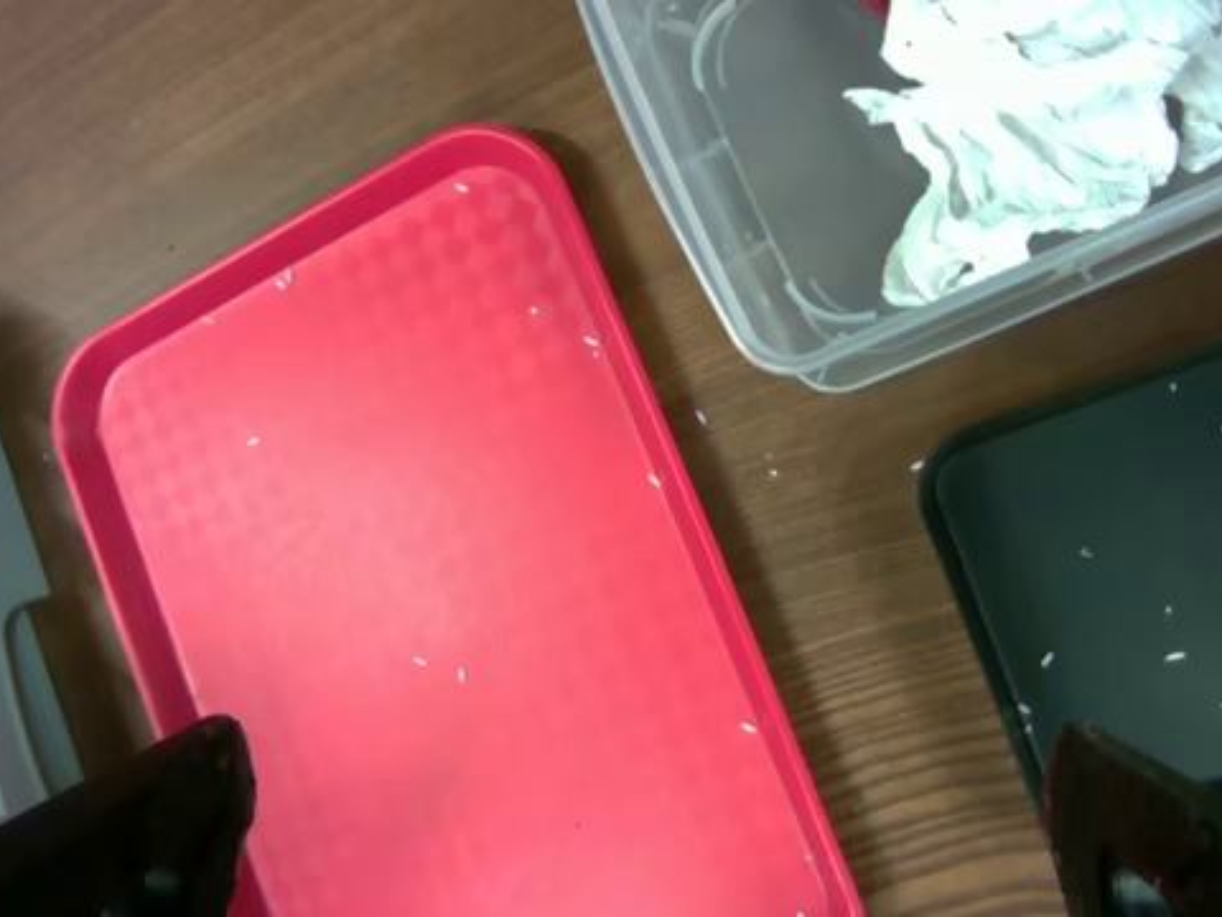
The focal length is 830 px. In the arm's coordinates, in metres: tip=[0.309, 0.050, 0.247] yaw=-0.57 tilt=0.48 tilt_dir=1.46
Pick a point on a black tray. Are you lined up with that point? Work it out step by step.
Black tray: pixel (1111, 612)
Spot straight below the gripper: (788, 539)
Offset right in the image ≈ 0.123 m
Offset up in the image ≈ -0.025 m
Image right, in the arm's axes = (cos(yaw), sin(yaw)) = (cos(-0.57), sin(-0.57)) = (0.842, -0.540)
Image up, in the arm's axes = (-sin(yaw), cos(yaw)) = (0.540, 0.842)
Move = offset right × image right + offset up × image up = 0.123 × (0.842, -0.540) + (-0.025) × (0.540, 0.842) = (0.090, -0.087) m
Target = tip + move = (0.309, 0.050) + (0.090, -0.087) = (0.399, -0.037) m
Distance to move = √(0.090² + (-0.087)²) = 0.125 m
Lined up (within 0.02 m)? 0.125 ≥ 0.02, so no
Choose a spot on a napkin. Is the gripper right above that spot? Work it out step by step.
Napkin: pixel (1062, 115)
Spot straight below the gripper: (788, 539)
Offset right in the image ≈ 0.099 m
Offset up in the image ≈ 0.157 m
Image right, in the arm's axes = (cos(yaw), sin(yaw)) = (cos(-0.57), sin(-0.57)) = (0.842, -0.540)
Image up, in the arm's axes = (-sin(yaw), cos(yaw)) = (0.540, 0.842)
Move = offset right × image right + offset up × image up = 0.099 × (0.842, -0.540) + 0.157 × (0.540, 0.842) = (0.168, 0.079) m
Target = tip + move = (0.309, 0.050) + (0.168, 0.079) = (0.477, 0.129) m
Distance to move = √(0.168² + 0.079²) = 0.186 m
Lined up (within 0.02 m)? 0.186 ≥ 0.02, so no
